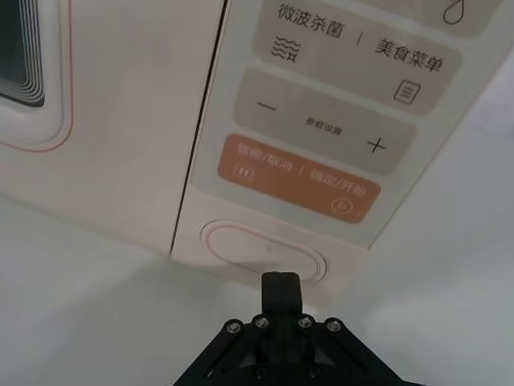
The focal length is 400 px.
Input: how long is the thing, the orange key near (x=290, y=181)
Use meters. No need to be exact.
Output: about 0.06 m
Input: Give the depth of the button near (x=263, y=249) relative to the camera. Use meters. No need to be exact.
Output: about 0.18 m
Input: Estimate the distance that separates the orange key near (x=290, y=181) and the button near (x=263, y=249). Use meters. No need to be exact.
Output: about 0.04 m
